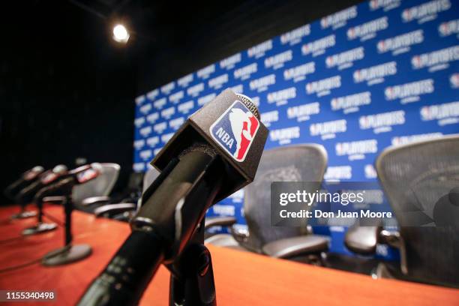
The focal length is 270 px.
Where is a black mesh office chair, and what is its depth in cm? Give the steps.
Position in the image: (418, 211)
Opposite edges: (414, 279), (423, 141)
Apparent size = √((423 − 414)² + (279 − 141)²) = 138 px
Physical size ≈ 50.0 cm
Depth = focal length × physical size ÷ apparent size = 270 × 50.0 ÷ 138 = 97.8 cm
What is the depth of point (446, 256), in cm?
93.6
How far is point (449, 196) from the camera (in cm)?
93.3
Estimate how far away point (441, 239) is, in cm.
94.7
